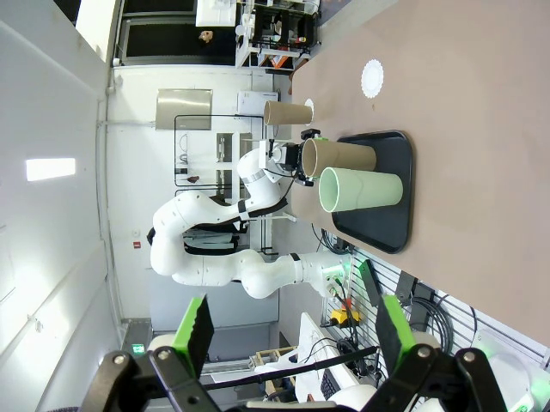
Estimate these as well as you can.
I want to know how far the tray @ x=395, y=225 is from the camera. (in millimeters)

627

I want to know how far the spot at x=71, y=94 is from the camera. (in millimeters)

2762

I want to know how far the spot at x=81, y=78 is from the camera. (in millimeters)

2929

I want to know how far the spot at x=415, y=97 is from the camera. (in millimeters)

538

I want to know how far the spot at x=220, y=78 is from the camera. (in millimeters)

4168

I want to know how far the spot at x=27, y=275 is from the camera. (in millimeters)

1943

